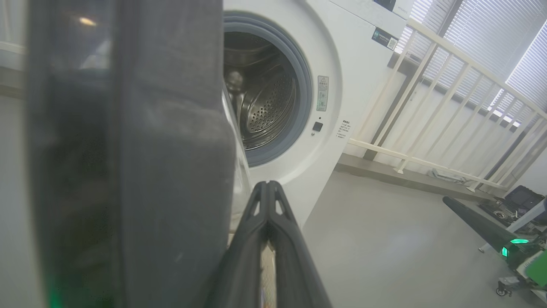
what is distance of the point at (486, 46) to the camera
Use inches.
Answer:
It's 50.8 in away.
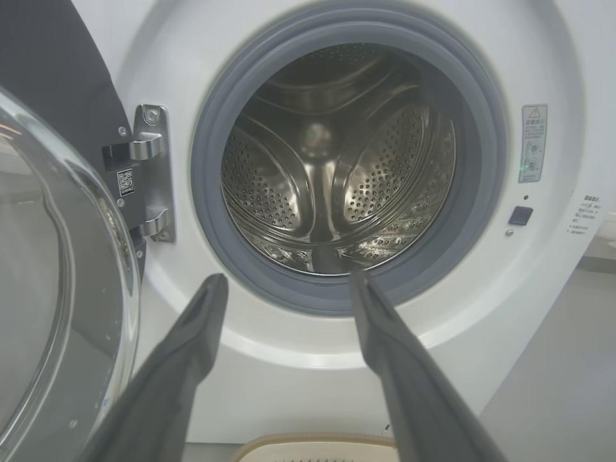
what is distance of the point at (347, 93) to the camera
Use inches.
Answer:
It's 20.8 in away.
